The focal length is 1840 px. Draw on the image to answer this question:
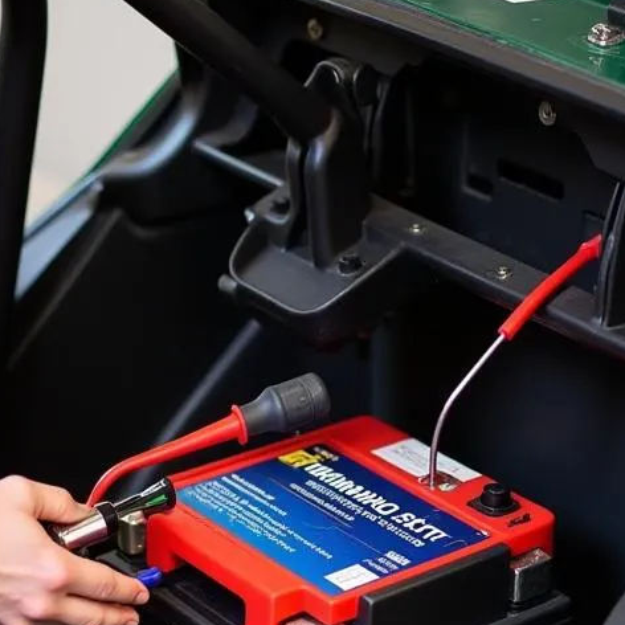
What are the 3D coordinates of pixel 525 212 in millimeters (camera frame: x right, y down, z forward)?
(172, -80, 1516)

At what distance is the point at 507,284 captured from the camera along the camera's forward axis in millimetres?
1417

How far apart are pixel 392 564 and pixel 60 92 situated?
5.81 feet

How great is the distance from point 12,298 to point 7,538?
0.49 metres

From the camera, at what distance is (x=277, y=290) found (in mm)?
1529

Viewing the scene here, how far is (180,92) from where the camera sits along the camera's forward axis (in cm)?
169

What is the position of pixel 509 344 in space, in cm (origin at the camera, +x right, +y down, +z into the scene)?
(17, 3, 159)

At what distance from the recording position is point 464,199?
157 centimetres

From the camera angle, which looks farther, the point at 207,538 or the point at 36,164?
the point at 36,164

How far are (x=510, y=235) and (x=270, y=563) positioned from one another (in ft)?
1.17

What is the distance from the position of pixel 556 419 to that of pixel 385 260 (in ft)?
0.67

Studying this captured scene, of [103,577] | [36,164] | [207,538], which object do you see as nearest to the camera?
[103,577]

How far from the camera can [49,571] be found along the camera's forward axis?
1.14m

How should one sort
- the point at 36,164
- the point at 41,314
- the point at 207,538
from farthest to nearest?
the point at 36,164, the point at 41,314, the point at 207,538

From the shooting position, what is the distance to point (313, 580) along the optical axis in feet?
4.43

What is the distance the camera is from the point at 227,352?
1.78 meters

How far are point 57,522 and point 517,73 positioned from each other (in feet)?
1.48

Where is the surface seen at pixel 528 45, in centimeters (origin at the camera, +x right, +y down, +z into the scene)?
(16, -19, 136)

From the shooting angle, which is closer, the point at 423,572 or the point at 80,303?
the point at 423,572

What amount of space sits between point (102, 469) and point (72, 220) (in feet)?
0.80

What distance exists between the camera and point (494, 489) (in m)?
1.46

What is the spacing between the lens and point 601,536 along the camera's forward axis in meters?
1.53

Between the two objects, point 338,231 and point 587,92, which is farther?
point 338,231
